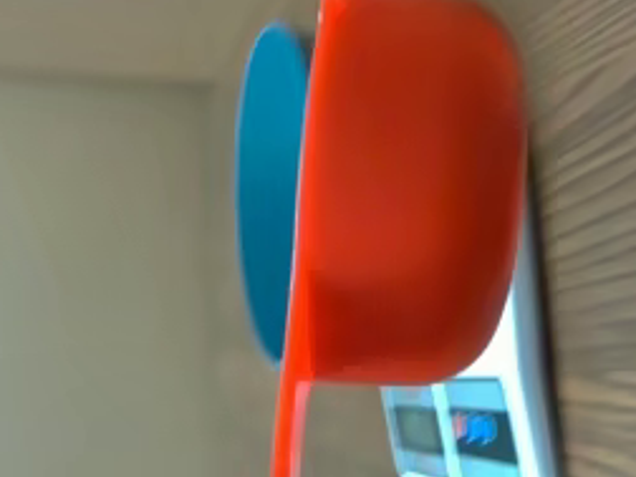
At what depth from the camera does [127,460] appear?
1135 millimetres

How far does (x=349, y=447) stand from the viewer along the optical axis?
2.013 ft

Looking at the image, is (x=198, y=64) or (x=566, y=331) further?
(x=198, y=64)

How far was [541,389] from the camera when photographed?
1.139 feet

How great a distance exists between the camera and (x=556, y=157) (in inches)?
13.84

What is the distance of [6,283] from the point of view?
1.103 meters

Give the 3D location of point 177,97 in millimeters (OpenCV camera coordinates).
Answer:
(-203, -204, 1187)

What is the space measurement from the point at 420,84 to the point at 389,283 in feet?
0.082

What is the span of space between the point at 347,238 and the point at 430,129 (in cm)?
1.7

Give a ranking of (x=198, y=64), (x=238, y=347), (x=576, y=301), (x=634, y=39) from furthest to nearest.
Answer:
(x=198, y=64)
(x=238, y=347)
(x=576, y=301)
(x=634, y=39)

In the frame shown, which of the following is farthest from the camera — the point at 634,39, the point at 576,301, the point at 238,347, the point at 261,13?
the point at 238,347

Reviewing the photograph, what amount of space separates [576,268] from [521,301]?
0.090 feet

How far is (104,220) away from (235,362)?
0.979 ft

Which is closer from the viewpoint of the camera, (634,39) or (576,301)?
(634,39)

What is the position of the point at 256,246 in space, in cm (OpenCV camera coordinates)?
(-3.6, 0.5, 47.8)

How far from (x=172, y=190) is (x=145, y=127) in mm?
98

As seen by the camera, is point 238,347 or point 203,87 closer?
point 238,347

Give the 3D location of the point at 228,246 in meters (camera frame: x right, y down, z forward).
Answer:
(-0.116, 0.010, 1.058)

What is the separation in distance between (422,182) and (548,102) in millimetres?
275

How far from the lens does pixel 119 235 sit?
115.5cm

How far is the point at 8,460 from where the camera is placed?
108.8 centimetres

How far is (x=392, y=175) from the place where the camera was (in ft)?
0.327

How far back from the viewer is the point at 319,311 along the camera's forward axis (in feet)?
0.323
